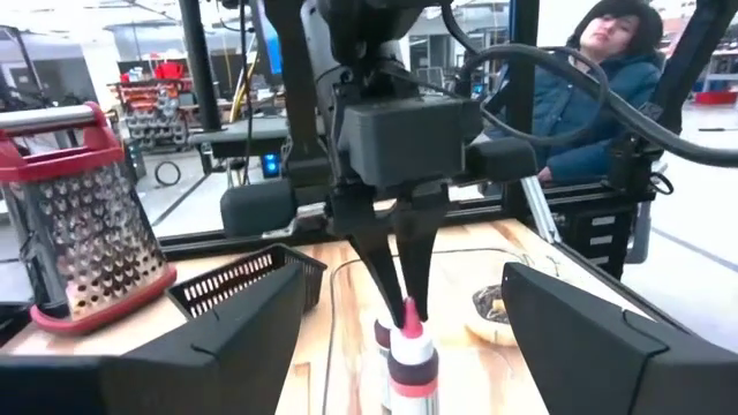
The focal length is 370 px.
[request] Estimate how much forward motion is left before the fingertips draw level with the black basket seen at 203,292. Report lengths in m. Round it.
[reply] Estimated 0.29 meters.
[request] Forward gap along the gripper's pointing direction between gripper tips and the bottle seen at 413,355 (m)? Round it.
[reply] 0.09 meters forward.
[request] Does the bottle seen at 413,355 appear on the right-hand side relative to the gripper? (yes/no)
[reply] Yes.
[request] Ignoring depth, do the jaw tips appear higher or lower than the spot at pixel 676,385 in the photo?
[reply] The jaw tips are higher in the photo.
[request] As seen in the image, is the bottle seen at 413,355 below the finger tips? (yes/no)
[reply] Yes.
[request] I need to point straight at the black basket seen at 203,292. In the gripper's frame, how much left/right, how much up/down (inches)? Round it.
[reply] You'd move 8 inches to the left and 8 inches down.
